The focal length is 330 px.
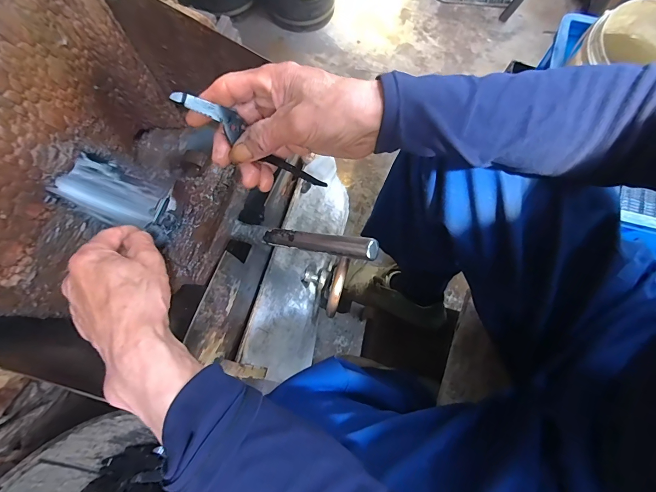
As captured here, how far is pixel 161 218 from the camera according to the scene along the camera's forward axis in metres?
0.359

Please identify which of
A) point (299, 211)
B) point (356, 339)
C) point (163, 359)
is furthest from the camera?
point (356, 339)

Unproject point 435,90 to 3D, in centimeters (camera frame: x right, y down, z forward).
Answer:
(7.8, -11.3, 23.9)

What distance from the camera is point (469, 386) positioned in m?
0.449

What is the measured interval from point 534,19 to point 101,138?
2011 millimetres

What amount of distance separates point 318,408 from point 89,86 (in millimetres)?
496

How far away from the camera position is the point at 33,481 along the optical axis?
1.225ft

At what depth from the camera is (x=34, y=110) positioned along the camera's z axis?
0.350 meters

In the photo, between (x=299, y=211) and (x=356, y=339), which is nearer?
(x=299, y=211)

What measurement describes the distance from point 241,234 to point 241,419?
0.682 feet

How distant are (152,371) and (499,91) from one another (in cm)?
31.9

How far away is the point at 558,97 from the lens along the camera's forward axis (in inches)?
9.68

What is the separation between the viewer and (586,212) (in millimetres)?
321

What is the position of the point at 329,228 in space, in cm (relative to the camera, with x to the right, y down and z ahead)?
(0.3, -3.1, 58.4)

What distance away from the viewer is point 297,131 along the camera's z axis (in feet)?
0.781

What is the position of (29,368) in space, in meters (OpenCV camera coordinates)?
(-0.292, 0.120, 0.321)

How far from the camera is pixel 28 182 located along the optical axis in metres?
0.351

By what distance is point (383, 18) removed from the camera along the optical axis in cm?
177.4

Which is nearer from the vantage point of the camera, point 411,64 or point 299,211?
point 299,211

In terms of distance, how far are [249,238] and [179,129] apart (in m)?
0.344

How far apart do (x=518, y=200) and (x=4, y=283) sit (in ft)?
1.767

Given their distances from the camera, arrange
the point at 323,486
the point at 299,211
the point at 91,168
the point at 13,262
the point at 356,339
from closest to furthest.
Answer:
the point at 323,486 < the point at 13,262 < the point at 91,168 < the point at 299,211 < the point at 356,339
